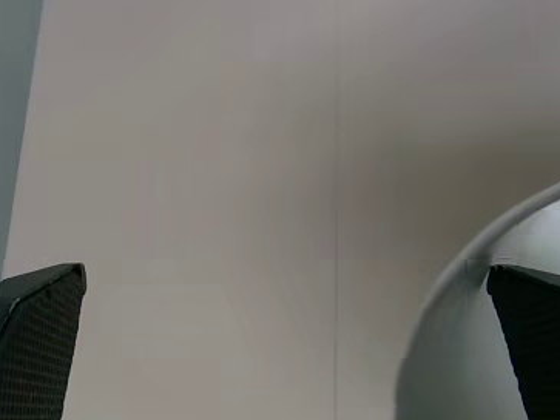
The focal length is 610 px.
The actual distance between point (327, 118) and point (526, 391) is close to 29.9 centimetres.
The camera is separated from point (511, 258) by 11.1 centimetres.
In the depth comparison of point (327, 118) and point (526, 391), the closer one is point (526, 391).
The distance between the camera and point (523, 254) comes out to 11.0 centimetres.
Checking point (462, 284) against point (39, 332), the farther from the camera turns out to be point (462, 284).
Going straight from point (462, 284) to point (39, 332) covers 6.7 centimetres.
From point (523, 254) to point (511, 258) it is 0.2 centimetres.
Point (556, 383) lies at roughly 8.5 centimetres from the camera.
